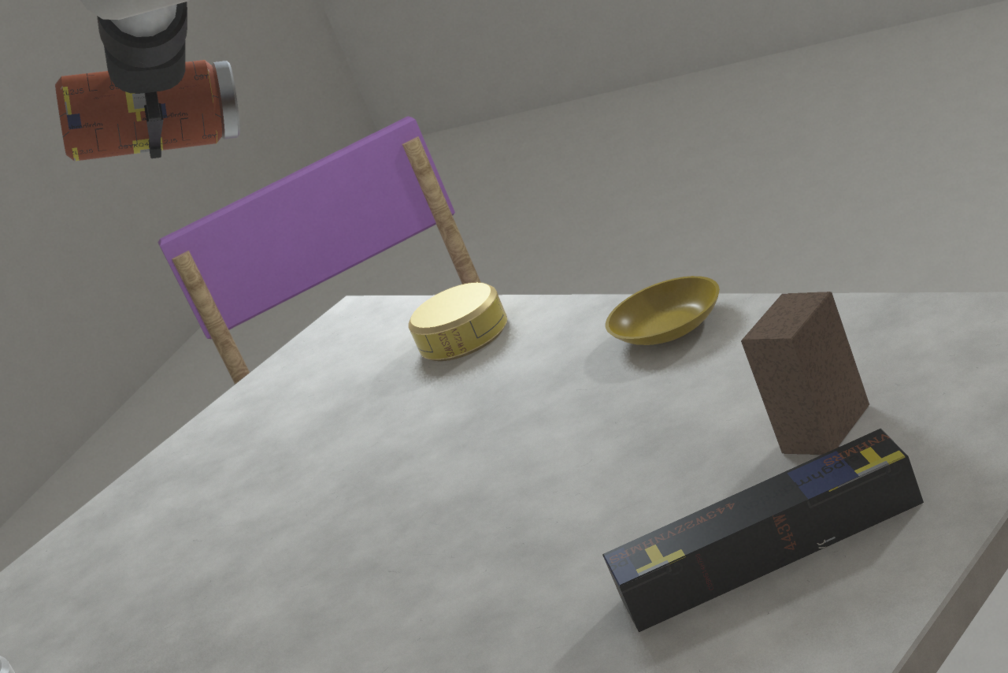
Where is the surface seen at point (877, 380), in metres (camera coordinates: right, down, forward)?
(0.263, 0.031, 1.223)

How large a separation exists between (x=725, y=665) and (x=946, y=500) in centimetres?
18.0

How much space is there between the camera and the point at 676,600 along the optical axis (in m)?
1.061

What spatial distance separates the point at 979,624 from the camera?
8.003 feet

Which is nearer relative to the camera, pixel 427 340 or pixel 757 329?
pixel 757 329

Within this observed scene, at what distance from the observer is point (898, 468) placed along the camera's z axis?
3.473ft

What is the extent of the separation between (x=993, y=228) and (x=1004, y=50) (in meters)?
1.006

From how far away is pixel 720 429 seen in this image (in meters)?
1.245

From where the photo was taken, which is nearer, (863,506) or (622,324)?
(863,506)

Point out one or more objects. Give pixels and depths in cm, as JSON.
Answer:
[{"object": "bowl", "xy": [663, 310], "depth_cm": 144.6}]

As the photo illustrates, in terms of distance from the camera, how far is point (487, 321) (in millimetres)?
1524

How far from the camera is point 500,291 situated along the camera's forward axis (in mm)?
4183

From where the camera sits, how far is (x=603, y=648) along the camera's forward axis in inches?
41.89

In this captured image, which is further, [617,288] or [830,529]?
[617,288]

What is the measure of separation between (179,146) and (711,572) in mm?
647

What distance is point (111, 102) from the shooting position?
4.680 ft

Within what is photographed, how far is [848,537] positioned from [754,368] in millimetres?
141

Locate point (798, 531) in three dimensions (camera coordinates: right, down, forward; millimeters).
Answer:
(179, 119, 1060)
